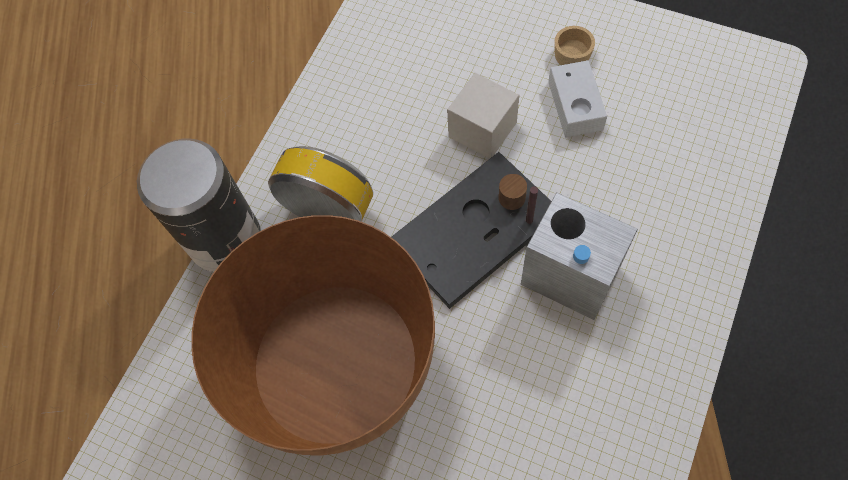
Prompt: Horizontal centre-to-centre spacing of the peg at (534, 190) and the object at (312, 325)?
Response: 20 cm

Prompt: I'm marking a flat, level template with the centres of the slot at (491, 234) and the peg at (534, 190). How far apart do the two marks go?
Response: 4 cm

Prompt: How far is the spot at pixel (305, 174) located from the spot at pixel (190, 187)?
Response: 9 cm

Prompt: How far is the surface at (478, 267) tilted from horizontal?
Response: 0°

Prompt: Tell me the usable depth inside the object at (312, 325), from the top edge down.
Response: 10 cm

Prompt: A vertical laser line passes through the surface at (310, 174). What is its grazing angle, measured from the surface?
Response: 87°

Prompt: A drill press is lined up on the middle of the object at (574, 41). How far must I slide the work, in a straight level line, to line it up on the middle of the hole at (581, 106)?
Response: 8 cm

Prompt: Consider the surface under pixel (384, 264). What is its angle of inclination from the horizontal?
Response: 78°

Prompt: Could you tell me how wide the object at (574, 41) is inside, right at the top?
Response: 3 cm

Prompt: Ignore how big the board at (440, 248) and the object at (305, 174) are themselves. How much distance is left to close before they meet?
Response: 3 cm

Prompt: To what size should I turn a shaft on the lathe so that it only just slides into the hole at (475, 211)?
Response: 2 cm

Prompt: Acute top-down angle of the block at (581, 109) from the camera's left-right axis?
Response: 80°

